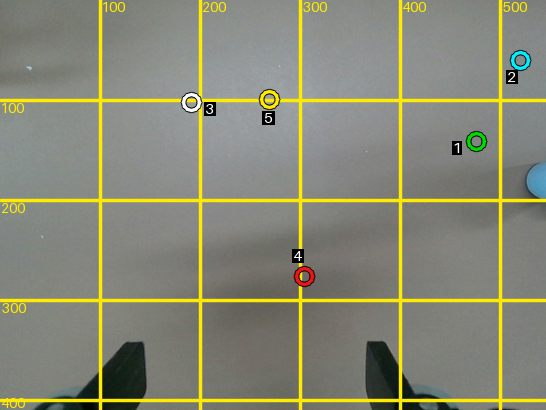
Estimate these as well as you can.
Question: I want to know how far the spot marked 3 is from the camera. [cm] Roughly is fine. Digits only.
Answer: 55

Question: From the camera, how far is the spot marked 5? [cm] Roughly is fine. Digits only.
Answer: 55

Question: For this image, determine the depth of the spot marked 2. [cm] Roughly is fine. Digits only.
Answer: 54

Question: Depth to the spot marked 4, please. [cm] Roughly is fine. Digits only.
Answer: 59

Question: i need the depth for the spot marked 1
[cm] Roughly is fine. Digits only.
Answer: 56

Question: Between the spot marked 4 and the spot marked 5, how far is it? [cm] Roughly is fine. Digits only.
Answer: 28

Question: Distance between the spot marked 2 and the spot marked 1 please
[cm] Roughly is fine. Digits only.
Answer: 13

